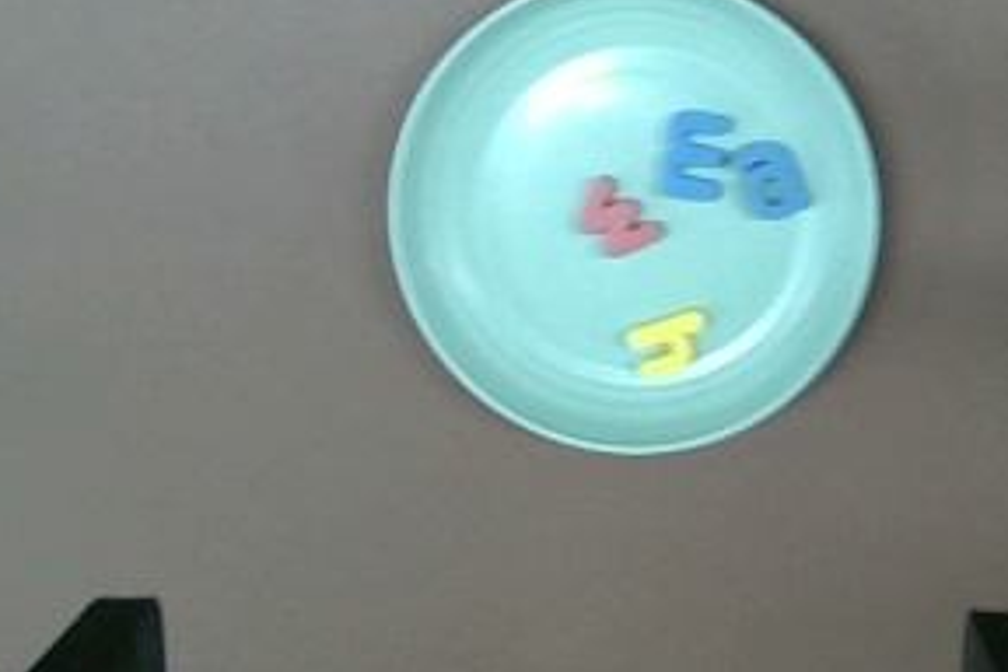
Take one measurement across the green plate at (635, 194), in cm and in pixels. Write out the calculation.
Actual span ≈ 20.2 cm
Edges: (390, 213), (880, 213)
Apparent span = 880 − 390 = 490 px
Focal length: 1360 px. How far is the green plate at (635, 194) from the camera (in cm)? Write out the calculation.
Depth = focal length × actual span / apparent span = 1360 × 20.2 / 490 = 56.1 cm
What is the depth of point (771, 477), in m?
0.59
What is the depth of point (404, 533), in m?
0.61
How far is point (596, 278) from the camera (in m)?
0.58
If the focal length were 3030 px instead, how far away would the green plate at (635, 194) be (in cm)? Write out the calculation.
Depth = focal length × actual span / apparent span = 3030 × 20.2 / 490 = 124.9 cm
